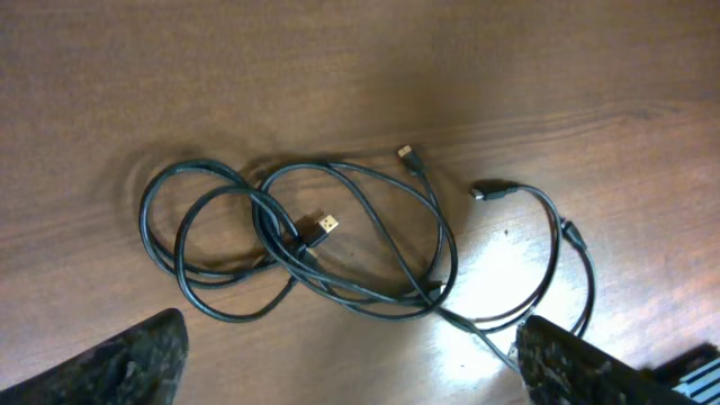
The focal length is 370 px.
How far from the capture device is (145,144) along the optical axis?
27.6 cm

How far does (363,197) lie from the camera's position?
328 millimetres

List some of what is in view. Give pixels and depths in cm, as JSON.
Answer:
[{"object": "gold-coloured plug", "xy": [326, 225], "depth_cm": 31.7}]

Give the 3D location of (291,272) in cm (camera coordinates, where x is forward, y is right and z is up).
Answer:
(30.2, -5.7, -5.7)

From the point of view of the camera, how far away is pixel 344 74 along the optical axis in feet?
1.052

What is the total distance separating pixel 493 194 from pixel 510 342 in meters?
0.163

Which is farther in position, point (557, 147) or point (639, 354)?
point (639, 354)

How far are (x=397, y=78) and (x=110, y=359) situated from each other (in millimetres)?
316

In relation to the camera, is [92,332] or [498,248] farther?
[498,248]

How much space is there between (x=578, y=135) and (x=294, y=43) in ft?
1.052

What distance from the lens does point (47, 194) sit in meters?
0.259

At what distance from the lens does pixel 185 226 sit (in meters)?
0.274

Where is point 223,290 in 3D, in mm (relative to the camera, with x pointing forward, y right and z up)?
(298, -113, -72)

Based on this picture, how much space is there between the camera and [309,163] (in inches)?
12.20

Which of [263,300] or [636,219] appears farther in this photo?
[636,219]

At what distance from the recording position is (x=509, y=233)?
38.1 centimetres

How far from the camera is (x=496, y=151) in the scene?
14.66 inches

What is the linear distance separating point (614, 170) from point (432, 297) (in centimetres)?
27.1
